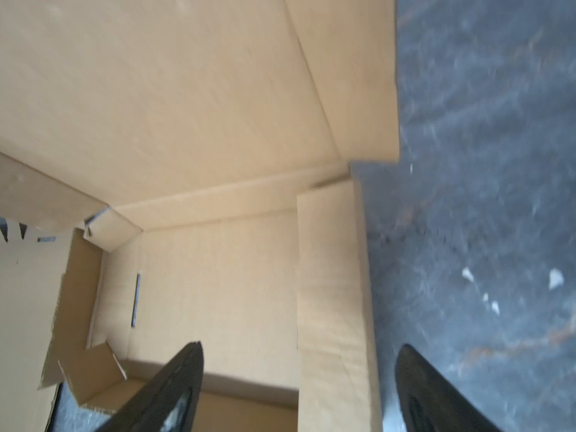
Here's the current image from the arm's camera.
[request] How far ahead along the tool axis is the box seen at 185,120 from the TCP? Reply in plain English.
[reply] In the pointing direction, the distance still to close between the jaws and the box seen at 185,120 is 3.3 inches.
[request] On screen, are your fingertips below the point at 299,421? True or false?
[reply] False.
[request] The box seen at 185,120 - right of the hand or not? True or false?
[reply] false
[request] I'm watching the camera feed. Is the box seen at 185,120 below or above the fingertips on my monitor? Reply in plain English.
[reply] In the photo, the box seen at 185,120 is above the fingertips.
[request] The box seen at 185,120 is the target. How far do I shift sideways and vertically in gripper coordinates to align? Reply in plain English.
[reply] The sideways and vertical offset from the gripper's axis to the box seen at 185,120 is 2.4 inches left and 2.8 inches up.
